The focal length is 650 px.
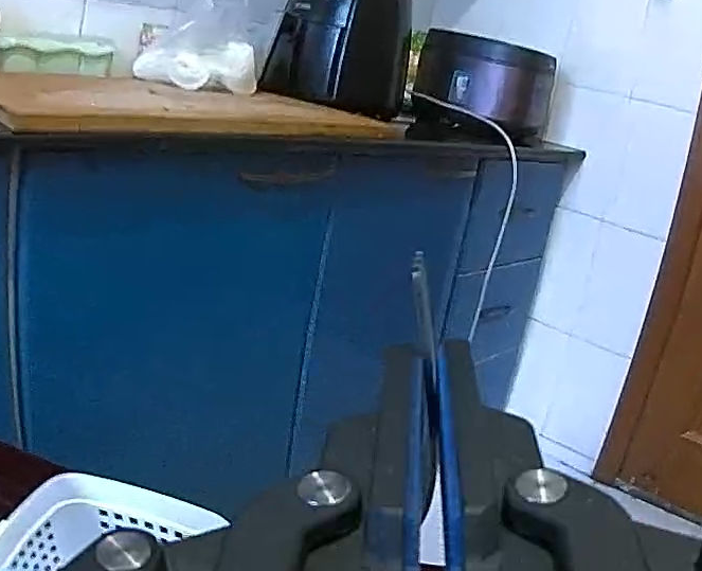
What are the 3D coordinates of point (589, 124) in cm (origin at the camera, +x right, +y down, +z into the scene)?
(56.4, -37.5, 143.3)

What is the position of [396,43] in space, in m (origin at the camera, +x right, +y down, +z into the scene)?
(0.081, -0.449, 1.152)

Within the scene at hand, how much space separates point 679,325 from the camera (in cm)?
134.8

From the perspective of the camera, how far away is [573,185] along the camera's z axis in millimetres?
1486

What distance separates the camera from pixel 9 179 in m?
0.599

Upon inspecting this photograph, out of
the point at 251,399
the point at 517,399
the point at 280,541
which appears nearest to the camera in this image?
the point at 280,541

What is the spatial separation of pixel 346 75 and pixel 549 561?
1.108 metres

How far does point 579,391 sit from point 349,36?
103.1cm

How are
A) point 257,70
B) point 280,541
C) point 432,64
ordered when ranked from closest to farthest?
1. point 280,541
2. point 257,70
3. point 432,64

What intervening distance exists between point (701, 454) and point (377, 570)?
1.553 metres

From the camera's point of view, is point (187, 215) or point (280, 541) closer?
point (280, 541)

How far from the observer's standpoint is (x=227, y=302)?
87.6cm

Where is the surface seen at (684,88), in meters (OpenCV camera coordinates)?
(0.738, -0.425, 1.257)

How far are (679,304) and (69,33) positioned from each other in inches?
54.65

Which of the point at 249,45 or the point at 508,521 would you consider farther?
the point at 249,45

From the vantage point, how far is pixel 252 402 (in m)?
0.981

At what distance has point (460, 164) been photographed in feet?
3.757

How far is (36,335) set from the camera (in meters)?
0.684

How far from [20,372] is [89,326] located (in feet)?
0.337

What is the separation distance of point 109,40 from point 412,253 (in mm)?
663

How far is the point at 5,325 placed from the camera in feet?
2.136

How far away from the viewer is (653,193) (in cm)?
135.1

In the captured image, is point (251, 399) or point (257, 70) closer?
point (251, 399)
